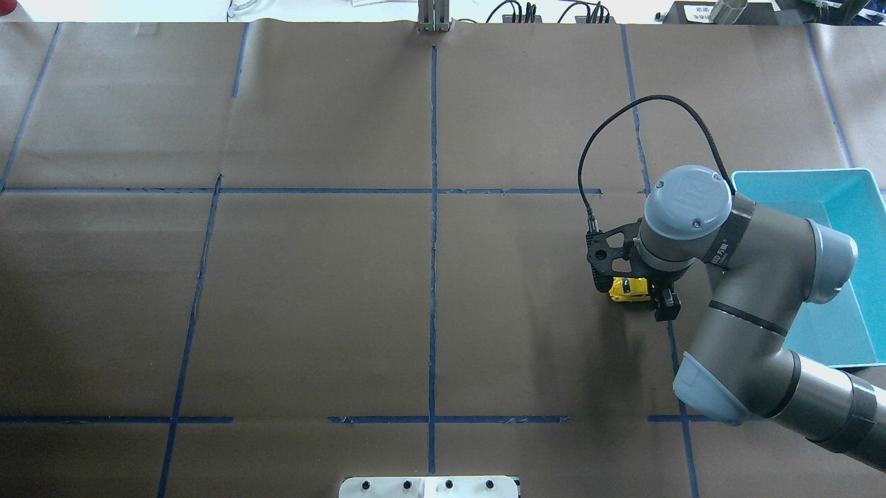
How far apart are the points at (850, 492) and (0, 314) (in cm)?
137.1
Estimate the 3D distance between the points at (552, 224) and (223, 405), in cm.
62.7
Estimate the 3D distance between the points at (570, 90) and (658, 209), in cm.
56.0
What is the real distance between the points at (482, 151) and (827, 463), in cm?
75.0
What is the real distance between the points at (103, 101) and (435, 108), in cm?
66.3
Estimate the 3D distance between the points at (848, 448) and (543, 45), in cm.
85.3
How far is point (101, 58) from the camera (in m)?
0.995
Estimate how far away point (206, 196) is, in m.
0.893
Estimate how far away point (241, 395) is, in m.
0.765
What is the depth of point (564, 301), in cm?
82.3
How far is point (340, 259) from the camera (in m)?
0.851
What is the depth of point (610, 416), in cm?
76.0
